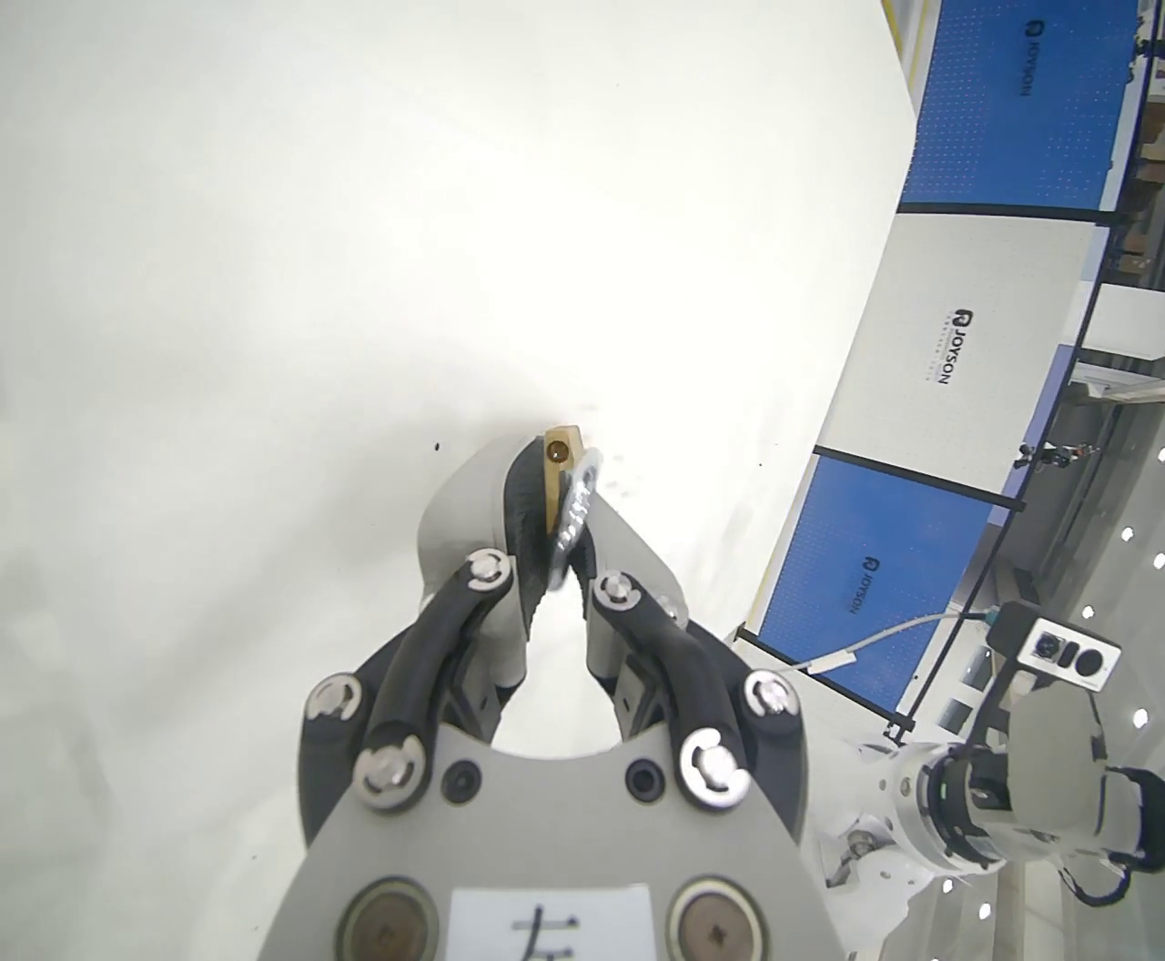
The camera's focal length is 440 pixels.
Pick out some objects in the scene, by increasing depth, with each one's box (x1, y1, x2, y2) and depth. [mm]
1. white partition panel: [820, 214, 1093, 491]; 1979 mm
2. blue partition panel: [758, 457, 990, 710]; 2373 mm

